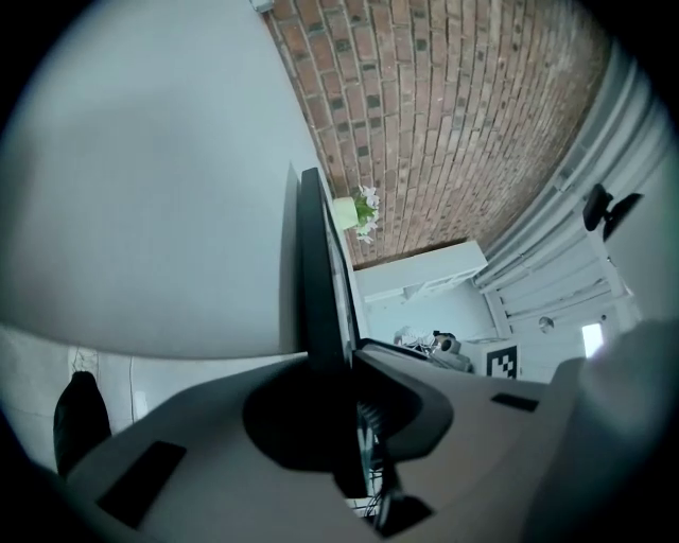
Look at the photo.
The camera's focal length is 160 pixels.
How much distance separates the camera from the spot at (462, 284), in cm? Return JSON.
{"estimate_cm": 215.2}
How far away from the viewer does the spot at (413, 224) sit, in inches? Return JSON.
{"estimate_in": 39.7}
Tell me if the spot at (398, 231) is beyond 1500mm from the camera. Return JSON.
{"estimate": false}
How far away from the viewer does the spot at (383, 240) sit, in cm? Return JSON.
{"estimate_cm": 113.3}
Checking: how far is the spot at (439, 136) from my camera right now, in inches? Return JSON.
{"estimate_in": 18.6}
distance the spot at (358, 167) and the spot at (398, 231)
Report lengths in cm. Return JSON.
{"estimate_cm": 60.1}
